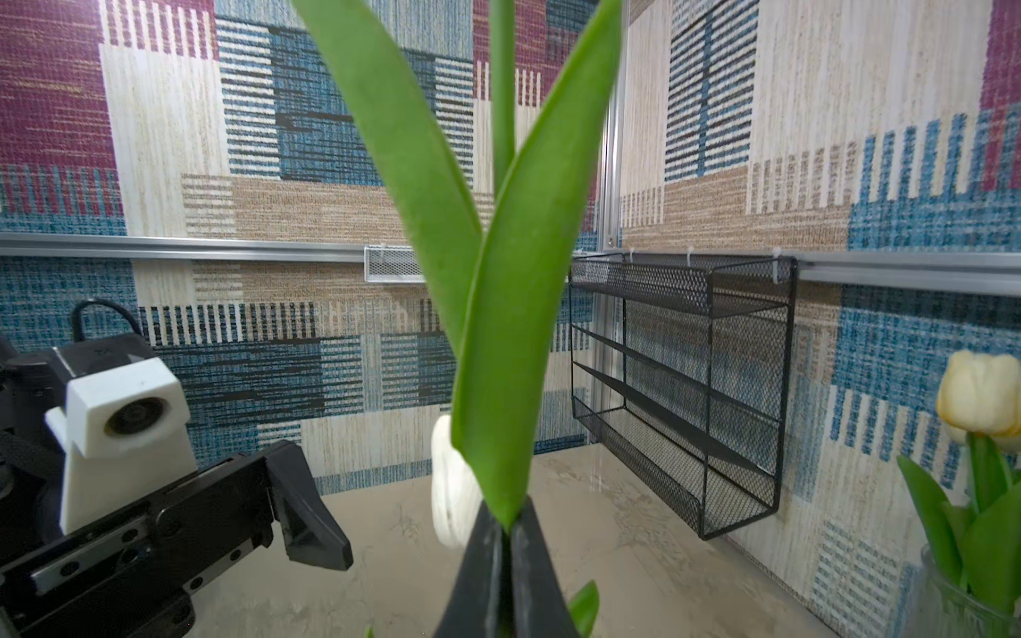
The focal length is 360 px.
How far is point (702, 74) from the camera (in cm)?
54.2
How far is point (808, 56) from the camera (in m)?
0.409
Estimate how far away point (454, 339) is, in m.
0.082
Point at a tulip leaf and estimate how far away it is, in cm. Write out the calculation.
Pixel: (544, 193)
Opposite edges: (482, 247), (568, 265)
Size in pixels = sqrt((568 - 482)^2 + (265 - 247)^2) = 88 px
True size: about 1.8 cm
Distance = focal length * true size / size in pixels = 360 * 1.8 / 88 = 7.4 cm
